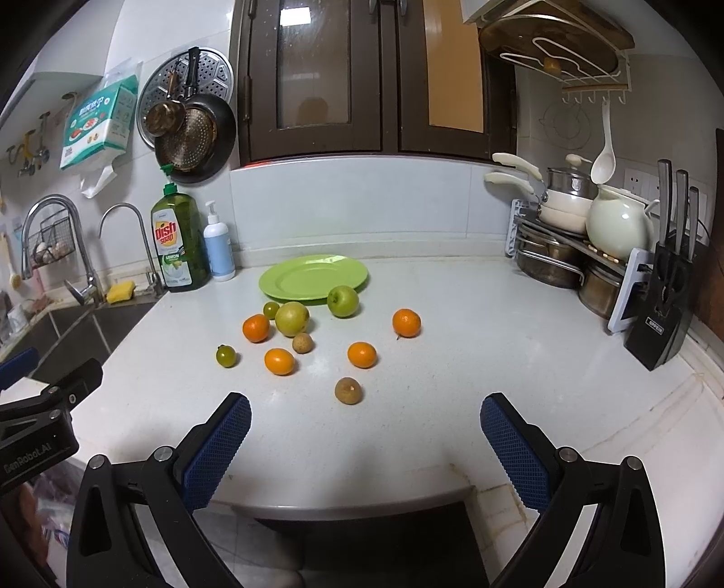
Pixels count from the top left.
[request] I'm about to grab the green apple at (343,301). How wide is it?
[reply] 48 millimeters
[request] Estimate the distance from the camera to the dish soap bottle at (174,215).
[reply] 455 millimeters
[request] What's the camera's distance to the green plate?
[reply] 570 millimeters
[request] What's the depth to the green apple at (343,301)?
[reply] 414 millimeters
